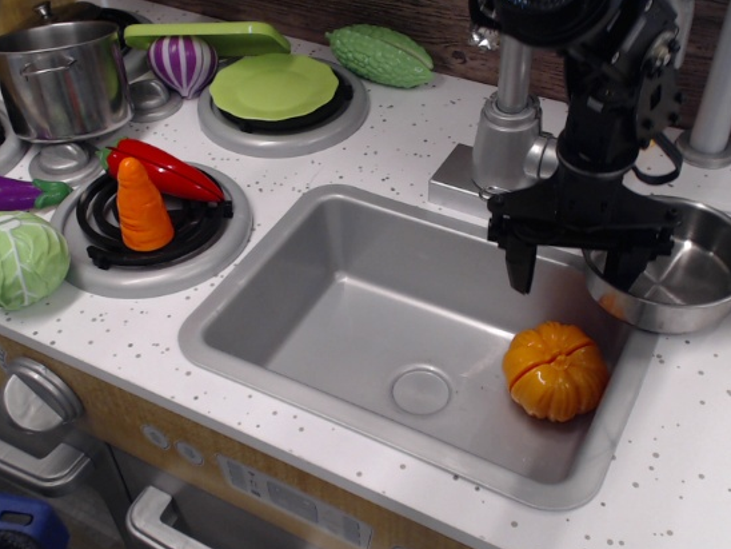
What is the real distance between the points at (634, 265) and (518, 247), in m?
0.065
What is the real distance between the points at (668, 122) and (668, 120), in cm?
0.1
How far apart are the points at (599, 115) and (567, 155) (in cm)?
2.9
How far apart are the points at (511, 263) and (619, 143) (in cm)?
10.3
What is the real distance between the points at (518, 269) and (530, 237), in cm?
2.3
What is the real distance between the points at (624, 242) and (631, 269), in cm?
1.6
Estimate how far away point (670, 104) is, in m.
0.385
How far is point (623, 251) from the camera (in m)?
0.448
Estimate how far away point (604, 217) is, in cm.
43.2
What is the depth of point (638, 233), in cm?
44.6
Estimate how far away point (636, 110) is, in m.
0.365
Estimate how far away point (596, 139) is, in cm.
39.1
